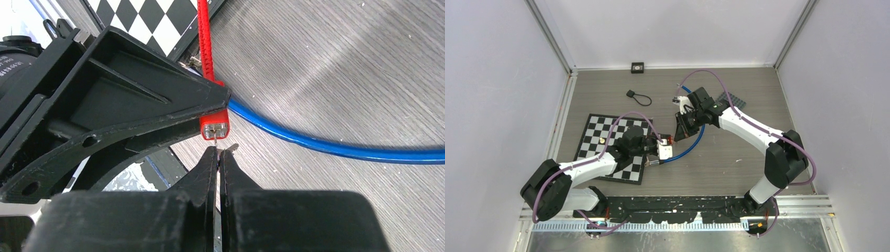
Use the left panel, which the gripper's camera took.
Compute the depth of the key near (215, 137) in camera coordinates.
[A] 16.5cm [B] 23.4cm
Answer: A
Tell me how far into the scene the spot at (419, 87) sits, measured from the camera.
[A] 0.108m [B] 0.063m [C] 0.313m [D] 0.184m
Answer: D
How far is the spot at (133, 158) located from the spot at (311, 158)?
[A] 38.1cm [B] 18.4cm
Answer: B
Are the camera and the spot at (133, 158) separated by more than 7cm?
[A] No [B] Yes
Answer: B
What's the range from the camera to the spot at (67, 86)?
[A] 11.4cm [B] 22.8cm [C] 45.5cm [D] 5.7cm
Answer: A
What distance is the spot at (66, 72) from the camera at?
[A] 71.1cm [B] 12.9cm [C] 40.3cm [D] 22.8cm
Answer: B
